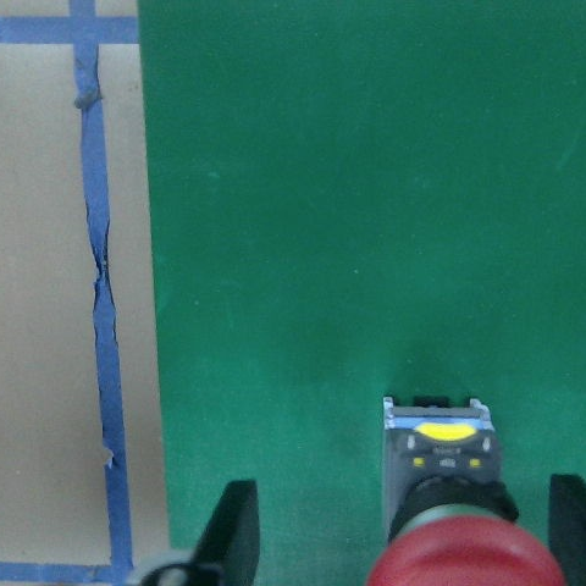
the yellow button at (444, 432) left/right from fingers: Right: 0.012 meters
